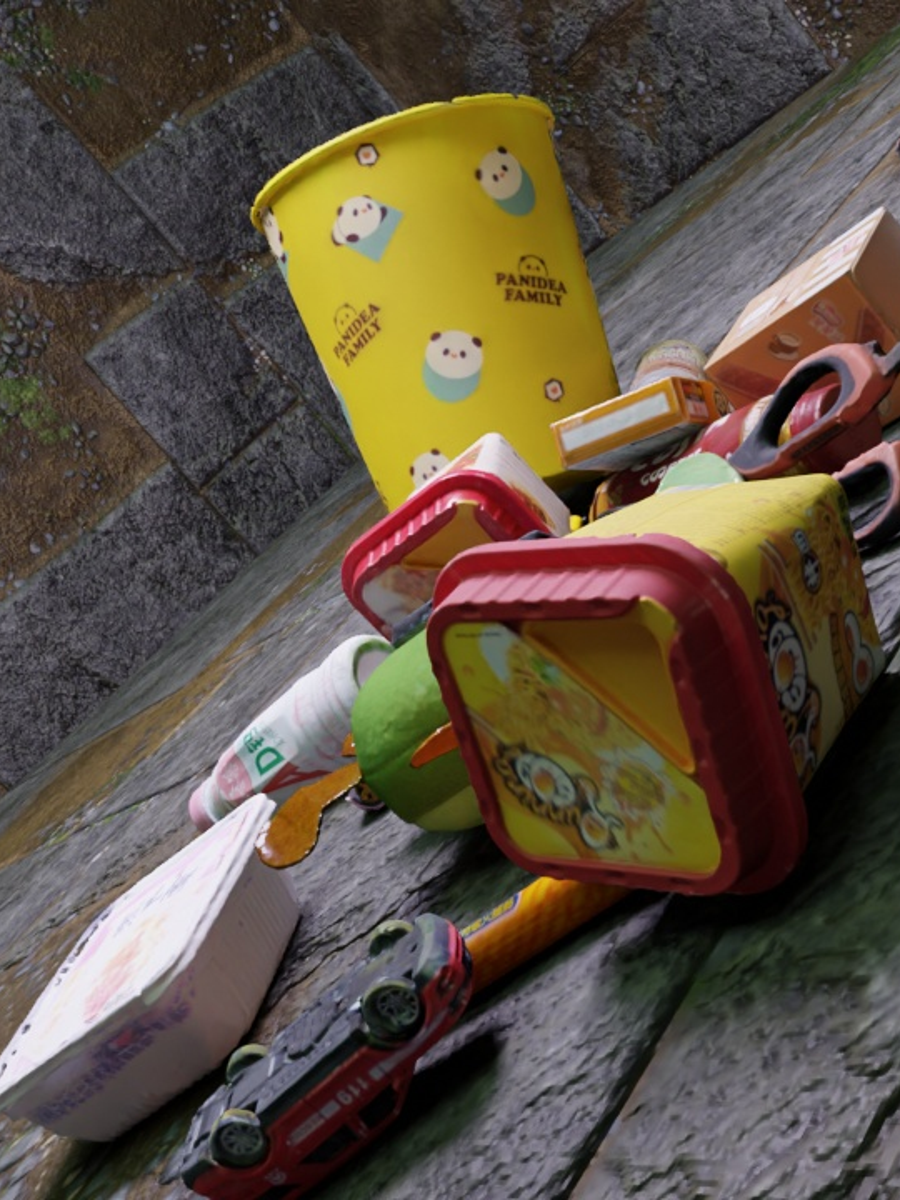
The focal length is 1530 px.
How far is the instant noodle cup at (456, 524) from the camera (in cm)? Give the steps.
Edge pixels: (361, 615), (537, 474)
Physical size ≈ 13.0 cm
Apparent size = √((537 - 361)² + (615 - 474)²) = 226 px
Depth = focal length · physical size / apparent size = 1530 · 13.0 / 226 = 88.0 cm
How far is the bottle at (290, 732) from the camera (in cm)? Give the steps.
Edge pixels: (193, 823), (392, 647)
Physical size ≈ 16.5 cm
Apparent size = √((392 - 193)² + (823 - 647)²) = 266 px
Depth = focal length · physical size / apparent size = 1530 · 16.5 / 266 = 94.9 cm
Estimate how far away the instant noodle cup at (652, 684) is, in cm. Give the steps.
Edge pixels: (427, 655), (884, 655)
Physical size ≈ 14.7 cm
Apparent size = 884 - 427 = 457 px
Depth = focal length · physical size / apparent size = 1530 · 14.7 / 457 = 49.2 cm
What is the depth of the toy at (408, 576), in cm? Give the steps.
Edge pixels: (500, 437), (263, 859)
Physical size ≈ 20.8 cm
Apparent size = √((500 - 263)² + (859 - 437)²) = 484 px
Depth = focal length · physical size / apparent size = 1530 · 20.8 / 484 = 65.8 cm
